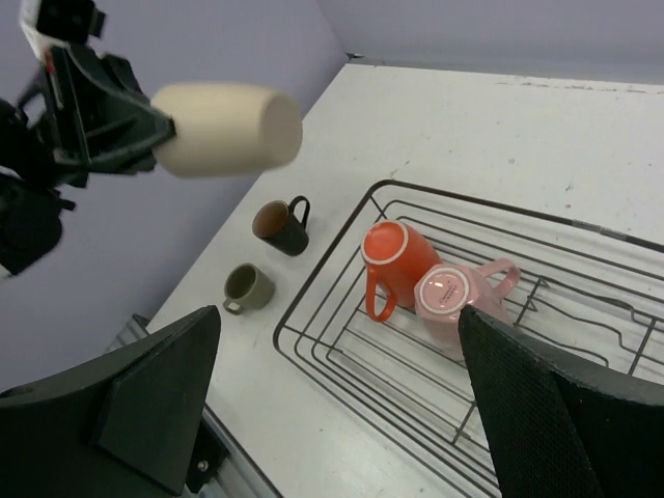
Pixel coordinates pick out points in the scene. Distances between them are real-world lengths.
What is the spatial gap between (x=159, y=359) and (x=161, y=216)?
0.755 meters

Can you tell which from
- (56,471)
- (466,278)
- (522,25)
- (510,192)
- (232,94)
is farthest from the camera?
(522,25)

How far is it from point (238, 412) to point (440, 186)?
1.470 ft

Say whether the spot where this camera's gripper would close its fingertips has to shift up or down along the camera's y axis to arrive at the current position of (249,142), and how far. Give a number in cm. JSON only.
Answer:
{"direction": "up", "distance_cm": 9.6}

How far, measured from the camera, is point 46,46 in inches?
12.74

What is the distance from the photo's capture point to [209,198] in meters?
0.841

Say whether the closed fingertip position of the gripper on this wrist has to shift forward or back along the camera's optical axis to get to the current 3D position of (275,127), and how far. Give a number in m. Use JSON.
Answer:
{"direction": "forward", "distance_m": 0.139}

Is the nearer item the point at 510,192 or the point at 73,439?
the point at 73,439

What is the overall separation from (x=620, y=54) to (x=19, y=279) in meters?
0.970

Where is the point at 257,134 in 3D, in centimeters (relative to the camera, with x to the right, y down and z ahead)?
(-5.6, -8.3, 27.9)

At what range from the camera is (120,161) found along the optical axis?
1.048ft

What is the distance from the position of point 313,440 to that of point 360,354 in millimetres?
123

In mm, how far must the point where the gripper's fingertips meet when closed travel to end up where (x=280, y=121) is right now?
187

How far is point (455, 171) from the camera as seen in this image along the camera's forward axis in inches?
24.20

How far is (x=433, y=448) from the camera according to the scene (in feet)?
1.459

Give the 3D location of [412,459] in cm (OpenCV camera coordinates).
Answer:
(8.0, 22.6, 45.0)

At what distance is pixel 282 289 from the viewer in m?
0.665

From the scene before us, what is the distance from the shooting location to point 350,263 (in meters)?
0.625

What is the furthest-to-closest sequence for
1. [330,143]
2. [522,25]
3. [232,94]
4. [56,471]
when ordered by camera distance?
[330,143], [522,25], [232,94], [56,471]

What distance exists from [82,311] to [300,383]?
18.21 inches

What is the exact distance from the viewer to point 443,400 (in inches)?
18.25

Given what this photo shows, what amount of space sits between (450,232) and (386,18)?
18.65 inches

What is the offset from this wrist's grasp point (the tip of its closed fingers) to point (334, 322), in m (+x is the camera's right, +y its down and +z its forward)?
(-0.007, 0.078, 0.437)

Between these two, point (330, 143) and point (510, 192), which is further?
point (330, 143)

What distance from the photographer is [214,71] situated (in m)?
0.757

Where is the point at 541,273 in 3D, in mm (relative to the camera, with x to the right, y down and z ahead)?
(238, 21, 481)

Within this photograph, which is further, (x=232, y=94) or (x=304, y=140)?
(x=304, y=140)
